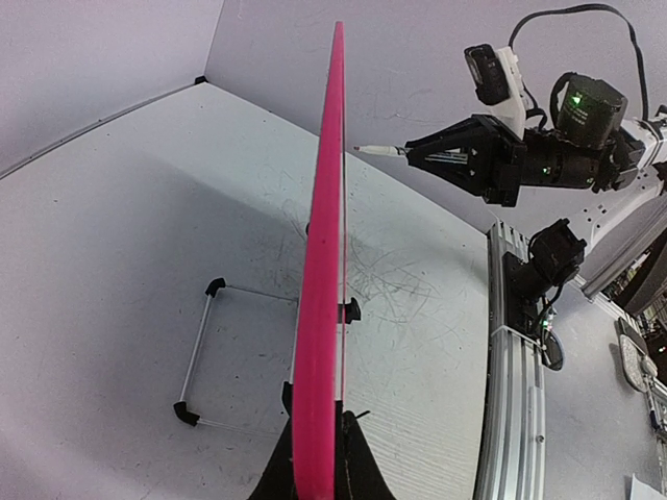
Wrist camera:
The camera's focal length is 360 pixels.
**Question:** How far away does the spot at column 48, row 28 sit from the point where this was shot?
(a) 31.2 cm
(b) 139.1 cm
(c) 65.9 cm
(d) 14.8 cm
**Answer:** a

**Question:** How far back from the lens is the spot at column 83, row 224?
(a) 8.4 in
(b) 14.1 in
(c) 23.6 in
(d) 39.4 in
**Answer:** b

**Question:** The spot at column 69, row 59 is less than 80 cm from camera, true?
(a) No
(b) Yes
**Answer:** b

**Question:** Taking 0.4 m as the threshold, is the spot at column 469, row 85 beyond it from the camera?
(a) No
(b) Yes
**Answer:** b

